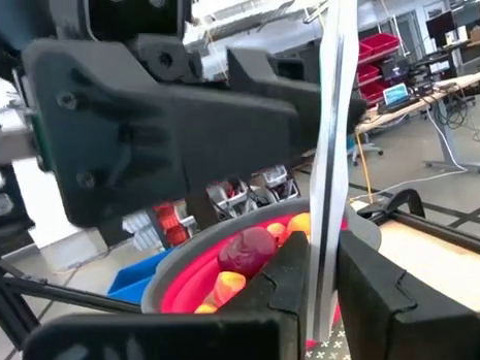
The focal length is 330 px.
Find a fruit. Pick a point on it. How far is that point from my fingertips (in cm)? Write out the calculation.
Where the fingertips would meet: at (317, 244), depth ≈ 10.9 cm
Fruit: at (246, 254), depth ≈ 29.4 cm
Ahead = object depth − fingertip depth = 29.4 − 10.9 = 18.5 cm
Right of the fingertips ≈ -4.5 cm
Down from the fingertips ≈ 4.0 cm
Distance = √(ahead² + right² + down²) = √(18.5² + (-4.5)² + 4.0²) = 19.5 cm
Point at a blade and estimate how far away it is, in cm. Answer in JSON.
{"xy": [340, 46], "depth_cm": 8.4}
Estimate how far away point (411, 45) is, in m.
5.108
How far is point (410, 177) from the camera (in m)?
3.338
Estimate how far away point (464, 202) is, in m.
2.496
